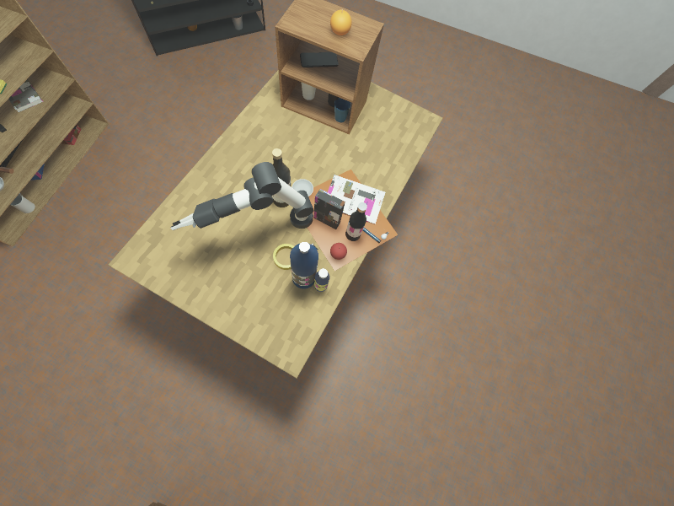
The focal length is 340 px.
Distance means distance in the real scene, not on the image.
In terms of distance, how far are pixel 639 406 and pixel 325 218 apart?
2.005 meters

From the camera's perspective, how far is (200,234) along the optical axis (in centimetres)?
129.2

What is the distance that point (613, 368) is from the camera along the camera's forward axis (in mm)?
1912

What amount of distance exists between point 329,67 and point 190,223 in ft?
2.817

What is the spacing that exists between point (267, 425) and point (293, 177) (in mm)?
1175

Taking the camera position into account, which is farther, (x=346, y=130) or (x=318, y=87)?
(x=346, y=130)

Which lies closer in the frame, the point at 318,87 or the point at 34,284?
the point at 318,87

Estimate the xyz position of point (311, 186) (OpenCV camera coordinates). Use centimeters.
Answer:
(-10.4, -26.8, 139.2)

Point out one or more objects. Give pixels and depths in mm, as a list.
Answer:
- bottle (303, 265): 1027 mm
- cup (343, 106): 1499 mm
- book (355, 196): 1397 mm
- phone (318, 59): 1385 mm

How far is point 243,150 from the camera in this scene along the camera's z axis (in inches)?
56.54

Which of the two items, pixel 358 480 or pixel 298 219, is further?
pixel 358 480

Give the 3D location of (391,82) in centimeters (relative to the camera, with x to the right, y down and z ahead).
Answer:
(39.4, -123.8, 249.5)

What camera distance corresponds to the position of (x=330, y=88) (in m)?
1.348

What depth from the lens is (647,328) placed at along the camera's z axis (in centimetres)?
201.5

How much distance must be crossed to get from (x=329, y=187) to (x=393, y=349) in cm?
95.4

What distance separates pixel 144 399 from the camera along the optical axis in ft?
5.395

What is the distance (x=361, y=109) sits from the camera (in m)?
1.557

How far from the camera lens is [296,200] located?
114.9cm
